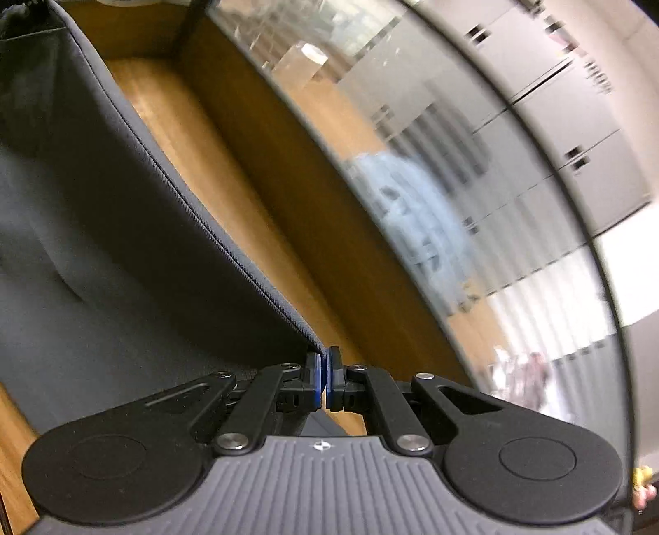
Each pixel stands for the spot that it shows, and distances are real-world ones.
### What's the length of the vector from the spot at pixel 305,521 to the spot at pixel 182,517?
0.019 m.

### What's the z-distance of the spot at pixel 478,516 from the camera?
0.035 m.

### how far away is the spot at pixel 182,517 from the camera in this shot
0.034 m.

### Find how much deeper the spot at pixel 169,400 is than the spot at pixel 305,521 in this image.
0.034 m.

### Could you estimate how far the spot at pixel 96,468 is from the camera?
0.039 m.

